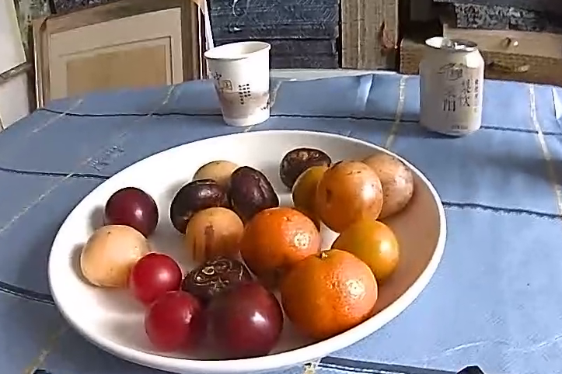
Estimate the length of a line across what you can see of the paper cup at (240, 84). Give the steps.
Actual size ≈ 6.2 cm
Endpoints: (213, 84), (270, 84)
Size in pixels = 270 - 213 = 57 px
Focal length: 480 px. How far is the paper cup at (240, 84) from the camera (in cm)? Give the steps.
Distance = focal length · actual size / size in pixels = 480 · 6.2 / 57 = 52.2 cm
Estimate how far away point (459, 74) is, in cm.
40.1
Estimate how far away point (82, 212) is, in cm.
33.6
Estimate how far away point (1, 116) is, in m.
1.449
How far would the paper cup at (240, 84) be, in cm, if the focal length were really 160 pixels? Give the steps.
Distance = focal length · actual size / size in pixels = 160 · 6.2 / 57 = 17.4 cm
